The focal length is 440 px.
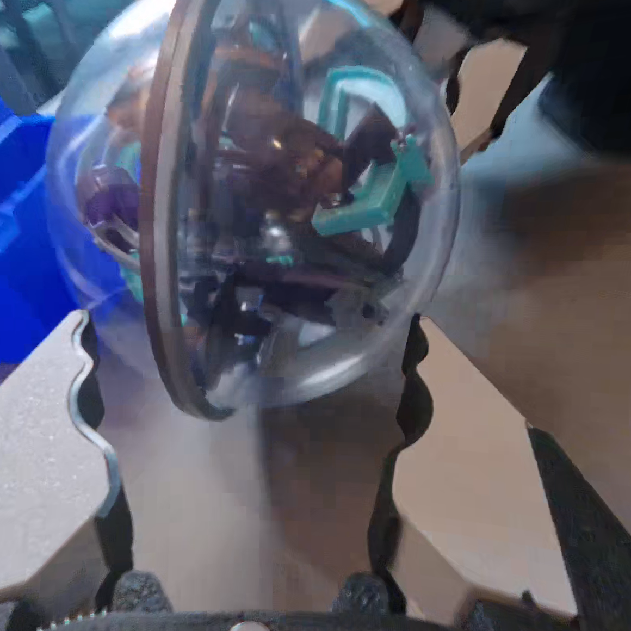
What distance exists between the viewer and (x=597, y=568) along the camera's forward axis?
66mm

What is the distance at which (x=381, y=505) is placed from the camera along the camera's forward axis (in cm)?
7.5

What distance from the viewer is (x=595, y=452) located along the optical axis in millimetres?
198

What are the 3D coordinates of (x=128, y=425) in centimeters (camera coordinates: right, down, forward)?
(-10.6, 6.2, 22.7)

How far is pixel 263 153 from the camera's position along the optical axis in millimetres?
119

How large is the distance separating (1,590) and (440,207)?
0.478ft

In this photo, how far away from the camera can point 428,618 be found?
6.8 centimetres

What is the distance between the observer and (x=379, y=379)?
233 mm

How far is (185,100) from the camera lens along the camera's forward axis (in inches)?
3.91

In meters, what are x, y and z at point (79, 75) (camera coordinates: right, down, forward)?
(-0.071, -0.070, 0.126)

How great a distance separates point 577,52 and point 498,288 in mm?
217

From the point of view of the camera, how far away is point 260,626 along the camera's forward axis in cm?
4.9

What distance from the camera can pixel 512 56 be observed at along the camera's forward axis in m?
0.237

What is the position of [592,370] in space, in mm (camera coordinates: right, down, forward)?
(126, 28, 226)

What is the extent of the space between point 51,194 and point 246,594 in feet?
0.538
